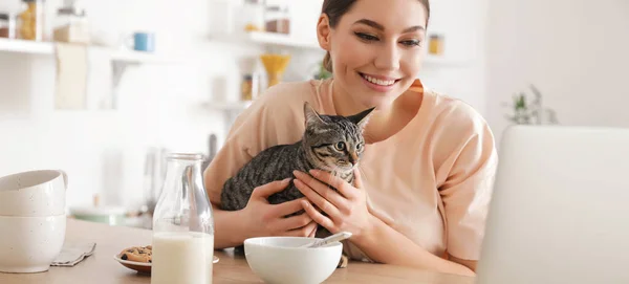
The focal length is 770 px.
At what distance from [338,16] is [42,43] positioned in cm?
151

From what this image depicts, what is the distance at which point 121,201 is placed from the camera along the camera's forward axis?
3.27m

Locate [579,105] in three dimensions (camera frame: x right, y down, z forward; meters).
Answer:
(1.50, -0.21, 4.38)

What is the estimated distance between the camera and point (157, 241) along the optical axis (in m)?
1.05

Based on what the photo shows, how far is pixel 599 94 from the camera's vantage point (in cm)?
431

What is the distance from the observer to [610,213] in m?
0.72

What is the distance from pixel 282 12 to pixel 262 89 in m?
0.37

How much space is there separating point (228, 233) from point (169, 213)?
1.37ft

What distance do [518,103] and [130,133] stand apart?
2.25m

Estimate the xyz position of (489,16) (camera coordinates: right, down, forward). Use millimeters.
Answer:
(1085, -782, 4812)

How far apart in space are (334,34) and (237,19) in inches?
77.5

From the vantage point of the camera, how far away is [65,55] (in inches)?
108

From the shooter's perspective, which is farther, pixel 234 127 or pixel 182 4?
pixel 182 4

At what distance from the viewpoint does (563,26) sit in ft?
14.6

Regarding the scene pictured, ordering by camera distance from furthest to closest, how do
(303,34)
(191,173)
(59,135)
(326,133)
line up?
(303,34) → (59,135) → (326,133) → (191,173)

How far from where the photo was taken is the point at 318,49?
3.88 meters

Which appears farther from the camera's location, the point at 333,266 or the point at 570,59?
the point at 570,59

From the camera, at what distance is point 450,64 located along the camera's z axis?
4.61 meters

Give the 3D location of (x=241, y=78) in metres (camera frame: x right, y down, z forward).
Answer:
(-0.34, -0.30, 3.62)

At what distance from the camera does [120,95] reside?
3.22 m

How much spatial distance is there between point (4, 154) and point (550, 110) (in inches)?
118

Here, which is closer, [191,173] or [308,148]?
[191,173]

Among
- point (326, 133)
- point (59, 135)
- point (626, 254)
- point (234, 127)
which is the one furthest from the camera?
point (59, 135)
